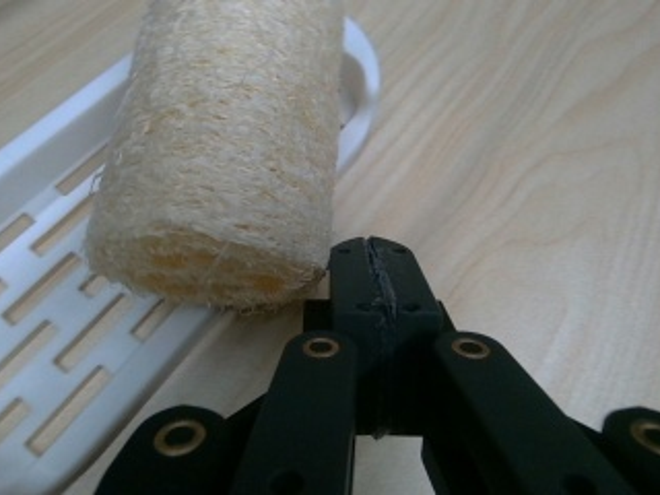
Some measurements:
The depth of the white slotted rack at [5, 341] is 4.2 in.
Comparing the cream loofah at [227, 145] and the point at [572, 93], the more distant object is the point at [572, 93].
In the depth comparison of the point at [64, 343] and the point at [504, 378], the closer one is the point at [504, 378].
